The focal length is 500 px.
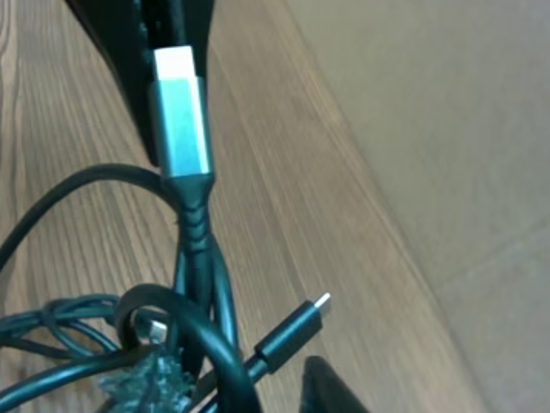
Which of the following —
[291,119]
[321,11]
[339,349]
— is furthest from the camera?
[321,11]

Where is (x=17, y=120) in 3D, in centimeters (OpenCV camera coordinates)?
(-19.0, -6.3, 35.7)

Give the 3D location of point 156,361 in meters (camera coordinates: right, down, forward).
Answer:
(-0.021, 0.027, 0.087)

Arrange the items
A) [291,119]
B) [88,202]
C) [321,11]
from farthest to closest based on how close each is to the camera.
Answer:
[321,11] → [291,119] → [88,202]

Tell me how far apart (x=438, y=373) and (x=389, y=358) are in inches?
2.17

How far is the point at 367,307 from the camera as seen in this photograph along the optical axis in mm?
444

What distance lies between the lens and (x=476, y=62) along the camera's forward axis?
1.634 ft

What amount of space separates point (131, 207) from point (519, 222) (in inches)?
13.11

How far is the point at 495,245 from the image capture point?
1.533ft

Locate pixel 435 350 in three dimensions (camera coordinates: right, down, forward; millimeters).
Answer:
(143, 129, 460)

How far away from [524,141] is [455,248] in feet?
0.385

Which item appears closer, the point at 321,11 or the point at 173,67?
the point at 173,67

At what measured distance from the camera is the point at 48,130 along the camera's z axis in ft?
1.203

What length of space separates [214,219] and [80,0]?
29.7 cm

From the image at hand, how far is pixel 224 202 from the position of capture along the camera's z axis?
16.70 inches

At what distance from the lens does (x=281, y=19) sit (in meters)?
0.704

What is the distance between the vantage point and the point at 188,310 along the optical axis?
0.103m

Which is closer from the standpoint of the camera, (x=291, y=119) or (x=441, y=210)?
(x=441, y=210)

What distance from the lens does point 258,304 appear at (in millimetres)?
380

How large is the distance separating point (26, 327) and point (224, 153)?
0.791ft

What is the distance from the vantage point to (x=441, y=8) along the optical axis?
536 millimetres

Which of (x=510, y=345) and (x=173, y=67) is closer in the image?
(x=173, y=67)

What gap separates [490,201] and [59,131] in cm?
38.1
